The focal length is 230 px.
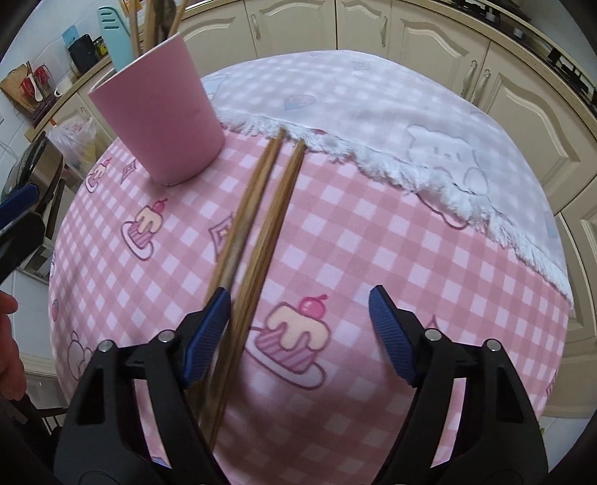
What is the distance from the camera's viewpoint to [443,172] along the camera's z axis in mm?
148

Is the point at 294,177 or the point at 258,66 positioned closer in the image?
the point at 294,177

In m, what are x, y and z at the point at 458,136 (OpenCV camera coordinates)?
(0.145, -0.086, 0.163)

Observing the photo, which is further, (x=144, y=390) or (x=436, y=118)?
(x=436, y=118)

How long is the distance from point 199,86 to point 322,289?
168 millimetres

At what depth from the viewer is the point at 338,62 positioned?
0.233m

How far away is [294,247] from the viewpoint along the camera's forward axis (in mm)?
139

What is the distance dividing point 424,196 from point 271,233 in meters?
0.107

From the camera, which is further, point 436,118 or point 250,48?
point 250,48

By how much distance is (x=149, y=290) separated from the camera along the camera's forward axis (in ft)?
0.443

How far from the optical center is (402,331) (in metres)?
0.076

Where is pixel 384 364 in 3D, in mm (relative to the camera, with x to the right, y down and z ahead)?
(45, 73, 103)

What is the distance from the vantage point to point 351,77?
214 mm

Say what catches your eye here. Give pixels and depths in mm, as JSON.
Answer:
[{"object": "white fringed cloth", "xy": [392, 112], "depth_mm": 181}]

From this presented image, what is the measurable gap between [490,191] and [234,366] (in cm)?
22.0

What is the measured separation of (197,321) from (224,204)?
0.094m

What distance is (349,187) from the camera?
152mm

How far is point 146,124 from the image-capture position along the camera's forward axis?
117 millimetres
